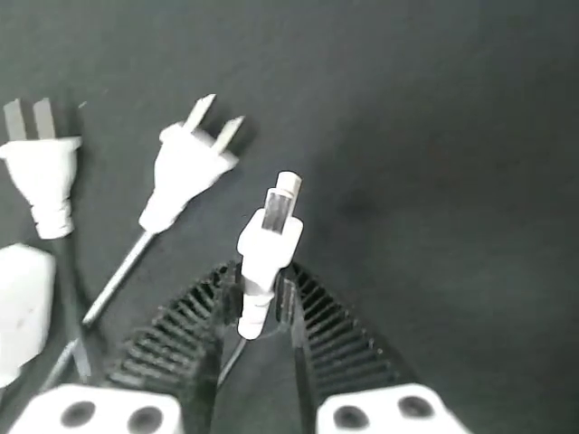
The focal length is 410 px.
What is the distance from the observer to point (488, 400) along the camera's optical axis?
150mm

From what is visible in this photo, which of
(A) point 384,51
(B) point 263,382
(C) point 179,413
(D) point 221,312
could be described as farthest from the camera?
(B) point 263,382

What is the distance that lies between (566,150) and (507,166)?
17mm

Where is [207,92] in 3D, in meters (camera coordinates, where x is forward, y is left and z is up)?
(0.142, 0.027, 0.041)

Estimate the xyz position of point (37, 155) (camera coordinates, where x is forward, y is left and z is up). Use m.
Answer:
(0.151, 0.090, 0.021)

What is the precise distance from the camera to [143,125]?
150mm

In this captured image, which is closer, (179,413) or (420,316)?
(179,413)

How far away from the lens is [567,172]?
126 mm

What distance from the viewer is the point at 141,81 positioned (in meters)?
0.146

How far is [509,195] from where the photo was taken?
13.1 centimetres

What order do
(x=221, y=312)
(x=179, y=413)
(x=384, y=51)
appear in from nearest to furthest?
(x=179, y=413)
(x=221, y=312)
(x=384, y=51)

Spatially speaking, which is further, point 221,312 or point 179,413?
point 221,312

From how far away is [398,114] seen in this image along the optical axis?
0.132 m

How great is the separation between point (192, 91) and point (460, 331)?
0.414 ft

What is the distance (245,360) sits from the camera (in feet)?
0.548

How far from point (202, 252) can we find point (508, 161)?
11.1 centimetres

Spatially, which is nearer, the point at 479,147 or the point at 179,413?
the point at 179,413

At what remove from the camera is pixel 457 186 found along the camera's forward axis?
13.4 centimetres

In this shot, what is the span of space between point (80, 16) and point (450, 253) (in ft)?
0.501

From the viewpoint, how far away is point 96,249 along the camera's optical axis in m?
0.167

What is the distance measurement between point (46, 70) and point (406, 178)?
0.447ft

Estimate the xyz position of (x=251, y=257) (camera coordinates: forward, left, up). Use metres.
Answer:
(0.119, 0.009, -0.013)

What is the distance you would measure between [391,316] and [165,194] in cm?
9.3
